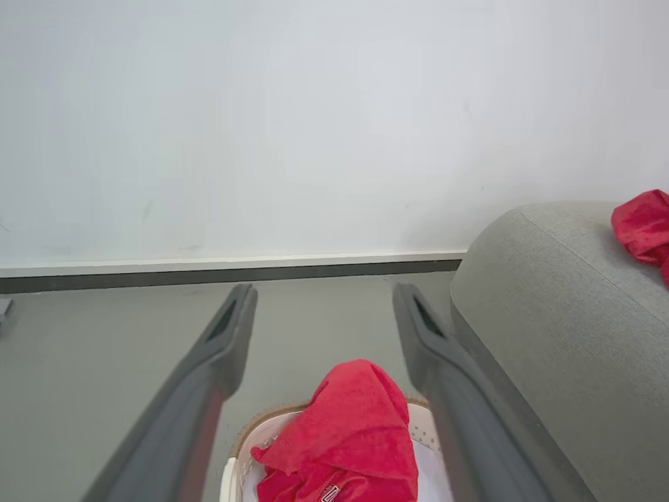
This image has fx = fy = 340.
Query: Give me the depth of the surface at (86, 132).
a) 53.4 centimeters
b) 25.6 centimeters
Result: a
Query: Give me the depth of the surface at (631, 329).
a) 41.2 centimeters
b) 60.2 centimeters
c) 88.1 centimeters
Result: a
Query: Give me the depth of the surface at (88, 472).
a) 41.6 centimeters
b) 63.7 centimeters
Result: a
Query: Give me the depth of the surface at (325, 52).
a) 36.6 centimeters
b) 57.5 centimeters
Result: b
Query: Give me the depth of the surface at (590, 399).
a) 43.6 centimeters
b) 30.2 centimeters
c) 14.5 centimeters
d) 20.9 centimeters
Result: a
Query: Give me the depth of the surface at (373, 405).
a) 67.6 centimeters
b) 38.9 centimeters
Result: b
